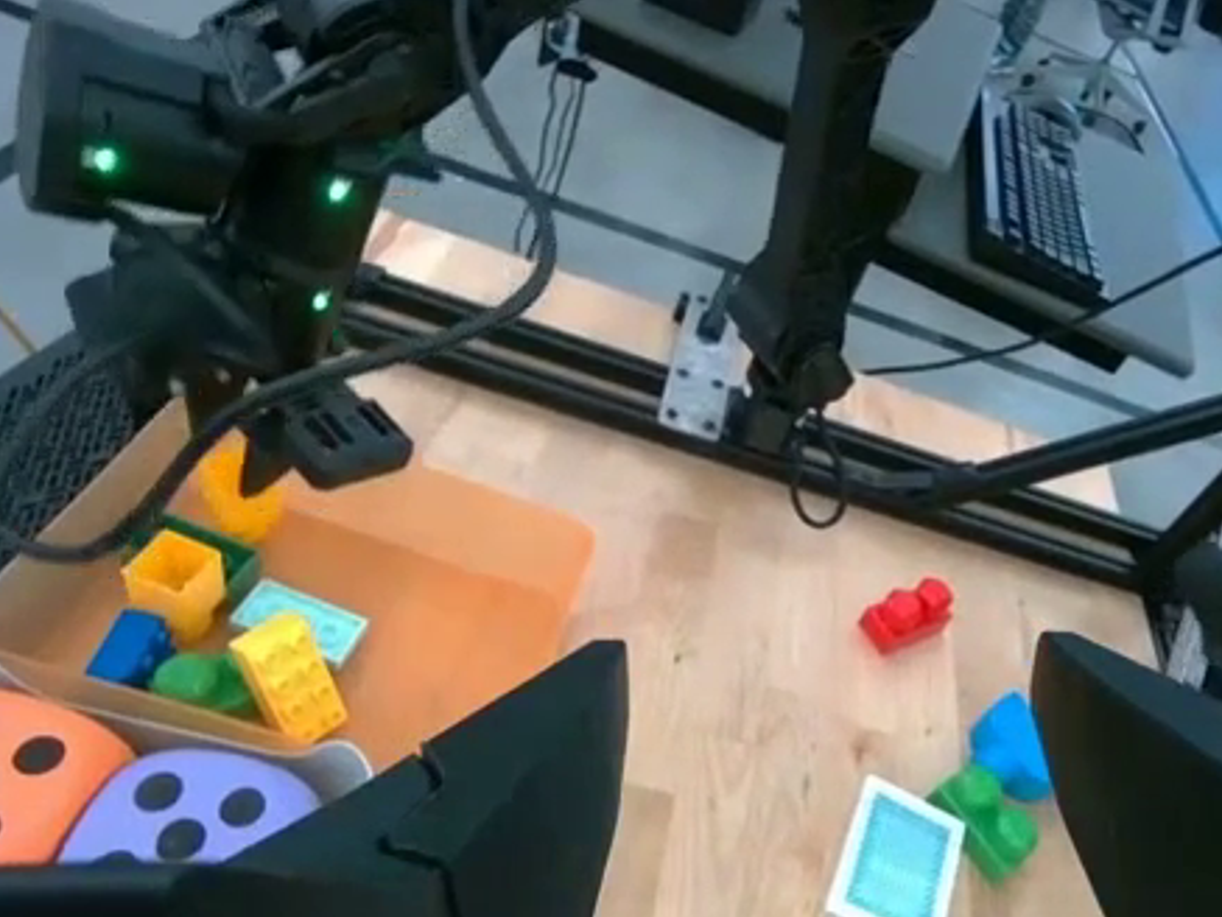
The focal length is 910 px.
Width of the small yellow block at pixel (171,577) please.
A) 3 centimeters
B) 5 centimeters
B
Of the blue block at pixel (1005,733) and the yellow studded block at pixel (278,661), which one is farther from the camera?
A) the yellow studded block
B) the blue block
B
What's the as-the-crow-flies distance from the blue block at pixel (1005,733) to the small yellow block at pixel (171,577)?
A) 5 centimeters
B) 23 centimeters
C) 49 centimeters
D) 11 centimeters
C
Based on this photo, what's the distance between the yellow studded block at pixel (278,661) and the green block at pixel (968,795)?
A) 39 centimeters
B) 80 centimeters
A
